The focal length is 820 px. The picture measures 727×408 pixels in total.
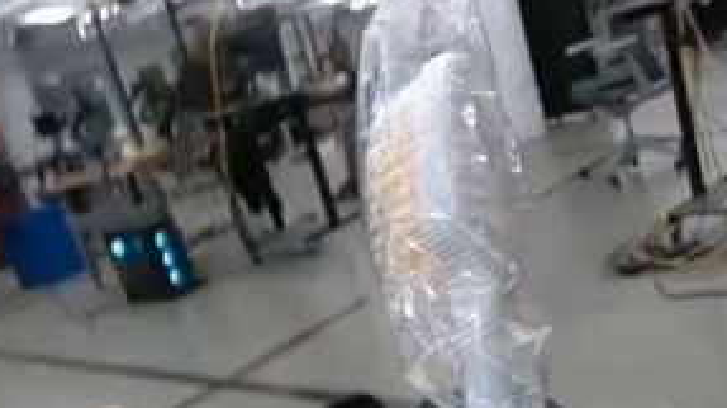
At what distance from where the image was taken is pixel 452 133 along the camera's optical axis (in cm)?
10.2

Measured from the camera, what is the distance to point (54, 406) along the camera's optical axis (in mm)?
3582

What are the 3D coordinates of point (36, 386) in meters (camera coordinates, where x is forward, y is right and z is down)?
(3.945, -1.557, 0.875)

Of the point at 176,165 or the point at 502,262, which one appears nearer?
the point at 502,262

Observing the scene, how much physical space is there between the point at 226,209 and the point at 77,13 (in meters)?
1.616

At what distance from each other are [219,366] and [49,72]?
10.175 ft

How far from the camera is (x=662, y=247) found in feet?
11.322

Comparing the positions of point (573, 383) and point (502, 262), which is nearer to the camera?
point (502, 262)

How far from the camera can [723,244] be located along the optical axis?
3306mm

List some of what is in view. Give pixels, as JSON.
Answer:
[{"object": "clear wrapper", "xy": [447, 158]}]

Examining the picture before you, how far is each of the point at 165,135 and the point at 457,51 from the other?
553.7 cm

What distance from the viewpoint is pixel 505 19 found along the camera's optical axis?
6.432 meters

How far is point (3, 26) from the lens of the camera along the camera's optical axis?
5.679 m

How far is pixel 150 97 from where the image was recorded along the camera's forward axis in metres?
5.722

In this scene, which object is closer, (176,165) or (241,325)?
(241,325)

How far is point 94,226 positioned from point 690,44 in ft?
12.818

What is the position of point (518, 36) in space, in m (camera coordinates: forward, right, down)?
(6.484, 1.208, -1.286)

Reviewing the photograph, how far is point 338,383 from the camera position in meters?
3.017
